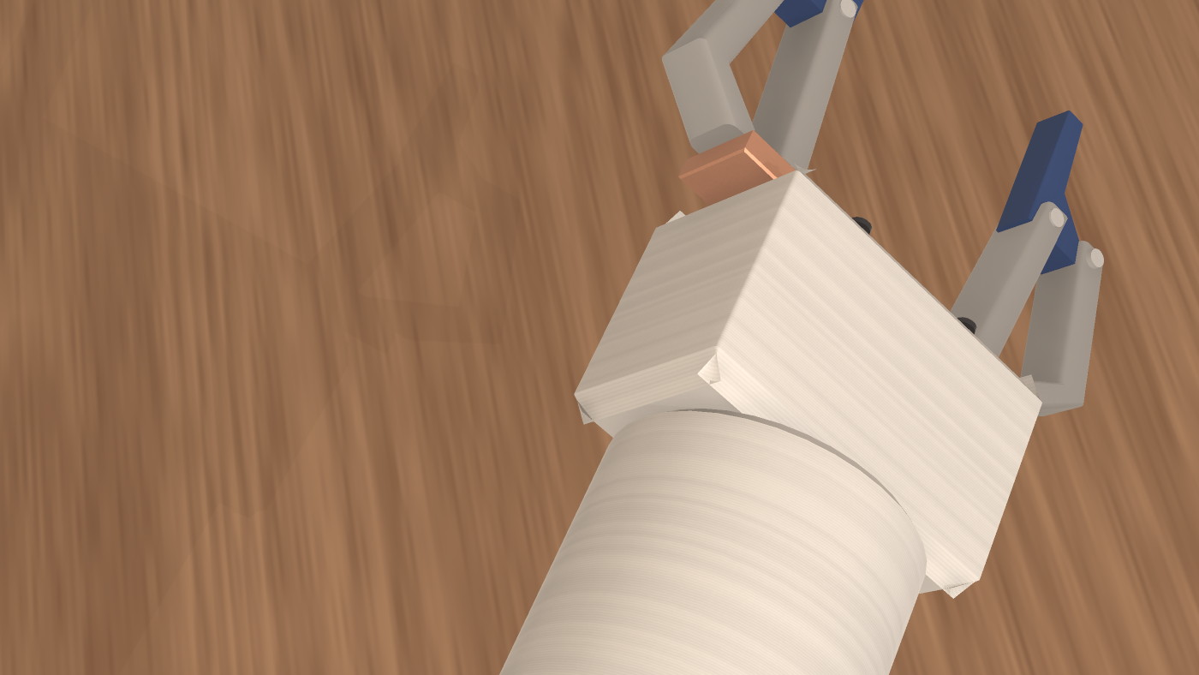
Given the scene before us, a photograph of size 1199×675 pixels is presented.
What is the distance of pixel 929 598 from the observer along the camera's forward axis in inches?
27.02

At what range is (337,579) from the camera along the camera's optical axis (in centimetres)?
68.9

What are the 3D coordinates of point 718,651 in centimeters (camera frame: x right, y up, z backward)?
(2.1, -5.6, -40.5)

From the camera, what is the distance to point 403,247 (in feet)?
2.491

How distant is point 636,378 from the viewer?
1.474 ft

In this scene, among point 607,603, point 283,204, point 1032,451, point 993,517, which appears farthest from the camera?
point 283,204

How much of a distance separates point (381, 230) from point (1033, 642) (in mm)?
254

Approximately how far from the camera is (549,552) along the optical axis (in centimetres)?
69.5

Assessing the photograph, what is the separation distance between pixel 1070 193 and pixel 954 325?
316 mm

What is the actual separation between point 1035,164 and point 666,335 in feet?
0.428

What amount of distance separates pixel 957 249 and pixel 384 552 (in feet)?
0.715

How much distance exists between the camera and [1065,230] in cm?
53.0

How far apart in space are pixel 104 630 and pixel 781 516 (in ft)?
1.053

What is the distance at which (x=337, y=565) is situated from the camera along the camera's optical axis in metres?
0.692

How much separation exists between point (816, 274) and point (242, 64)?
401 mm

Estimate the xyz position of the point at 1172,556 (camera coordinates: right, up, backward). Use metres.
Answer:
(0.175, -0.067, -0.694)

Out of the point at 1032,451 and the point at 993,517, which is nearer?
the point at 993,517

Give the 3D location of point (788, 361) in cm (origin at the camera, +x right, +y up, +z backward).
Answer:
(3.7, -0.5, -44.1)

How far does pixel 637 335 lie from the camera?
18.11 inches

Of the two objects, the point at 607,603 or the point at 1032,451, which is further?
the point at 1032,451

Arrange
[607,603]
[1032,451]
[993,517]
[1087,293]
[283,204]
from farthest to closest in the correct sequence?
[283,204], [1032,451], [1087,293], [993,517], [607,603]

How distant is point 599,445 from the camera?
2.349ft

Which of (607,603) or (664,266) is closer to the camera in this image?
(607,603)
